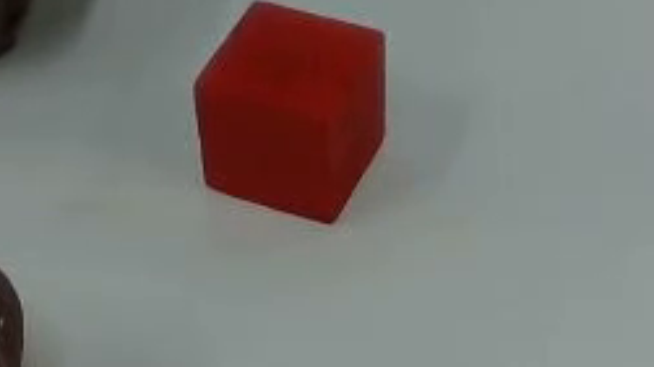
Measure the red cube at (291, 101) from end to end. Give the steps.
Actual size ~ 6.5 cm
Edges: (265, 204), (314, 15)
Apparent size = sqrt((314 - 265)**2 + (204 - 15)**2) = 195 px
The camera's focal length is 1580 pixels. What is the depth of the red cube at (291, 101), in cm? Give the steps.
Distance = focal length * actual size / apparent size = 1580 * 6.5 / 195 = 52.7 cm
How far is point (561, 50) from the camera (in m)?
0.594
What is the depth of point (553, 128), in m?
0.567
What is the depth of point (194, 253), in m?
0.535
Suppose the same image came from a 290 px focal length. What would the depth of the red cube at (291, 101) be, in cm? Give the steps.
Distance = focal length * actual size / apparent size = 290 * 6.5 / 195 = 9.7 cm
